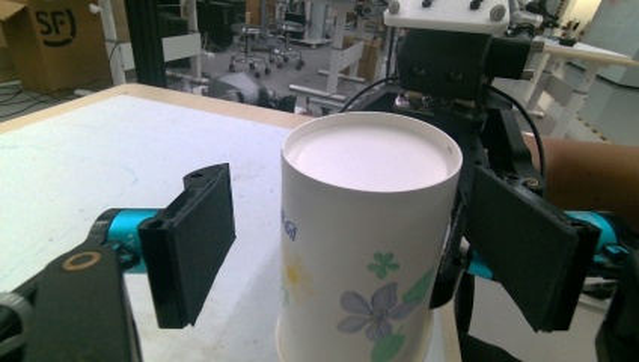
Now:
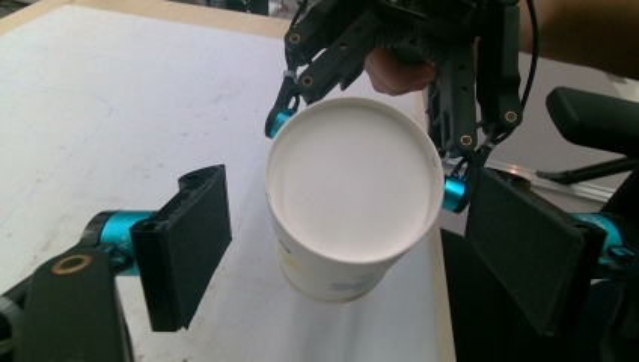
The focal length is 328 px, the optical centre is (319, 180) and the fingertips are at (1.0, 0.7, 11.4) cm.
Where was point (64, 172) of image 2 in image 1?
[76, 234]
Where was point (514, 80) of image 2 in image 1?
[525, 154]
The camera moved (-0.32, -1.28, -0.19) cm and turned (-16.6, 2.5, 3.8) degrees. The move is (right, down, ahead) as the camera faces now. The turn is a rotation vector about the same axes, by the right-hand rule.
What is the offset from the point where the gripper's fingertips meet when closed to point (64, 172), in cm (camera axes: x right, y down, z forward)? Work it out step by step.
Same point in image 1: (76, 234)
Lens distortion: small, but the parallax is too slight for a reliable depth
Estimated depth ≈ 26.0 cm
Right of the camera ≈ -20.5 cm
Down from the camera ≈ -0.6 cm
From the fingertips = (right, down, depth) - fingertips = (-20.5, -0.6, 26.0) - (1.0, 0.7, 11.4) = (-21.5, -1.3, 14.6) cm
Between the fingers? no
